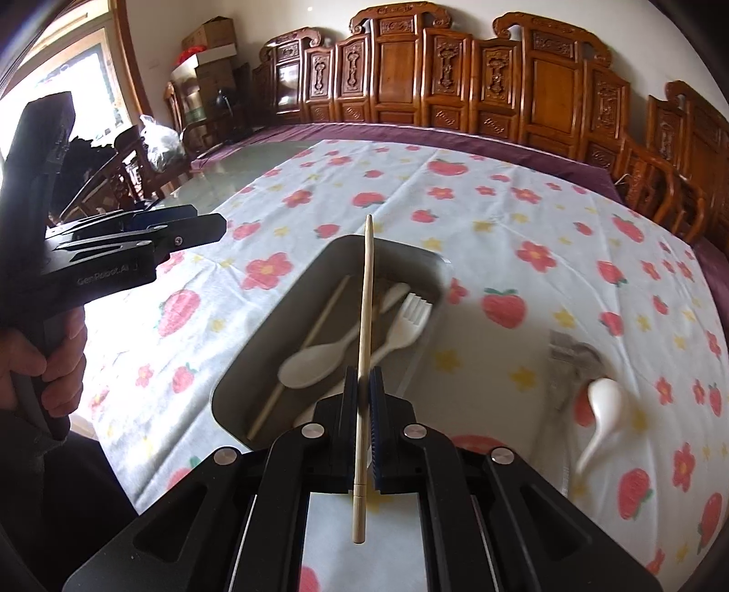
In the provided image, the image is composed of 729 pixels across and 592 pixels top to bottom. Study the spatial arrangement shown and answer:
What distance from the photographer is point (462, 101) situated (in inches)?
35.40

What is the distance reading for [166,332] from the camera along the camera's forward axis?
0.292 meters

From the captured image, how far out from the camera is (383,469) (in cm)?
6.8

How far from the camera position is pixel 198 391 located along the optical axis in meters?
0.236

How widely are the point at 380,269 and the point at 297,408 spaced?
0.515 ft

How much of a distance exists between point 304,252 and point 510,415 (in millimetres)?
295

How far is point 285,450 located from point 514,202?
461 mm

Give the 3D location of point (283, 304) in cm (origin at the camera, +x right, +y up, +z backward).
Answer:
(-6.6, 0.3, -22.7)

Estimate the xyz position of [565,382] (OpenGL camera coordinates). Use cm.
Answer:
(18.0, -6.7, -19.6)

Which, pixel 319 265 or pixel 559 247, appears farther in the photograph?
pixel 559 247

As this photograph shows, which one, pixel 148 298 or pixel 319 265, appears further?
pixel 148 298

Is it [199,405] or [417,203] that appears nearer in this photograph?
[199,405]

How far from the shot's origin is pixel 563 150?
0.783 m

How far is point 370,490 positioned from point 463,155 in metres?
0.620

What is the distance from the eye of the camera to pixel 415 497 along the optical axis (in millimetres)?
164

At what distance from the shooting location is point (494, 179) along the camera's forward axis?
43.7 cm

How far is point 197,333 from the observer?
0.934 feet

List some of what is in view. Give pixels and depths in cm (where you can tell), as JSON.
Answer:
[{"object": "white fork", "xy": [401, 326], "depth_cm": 24.2}, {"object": "wooden chopstick", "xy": [364, 328], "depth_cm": 14.5}, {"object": "white ladle spoon", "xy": [601, 410]}, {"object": "grey tray", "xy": [254, 364], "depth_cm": 21.0}]
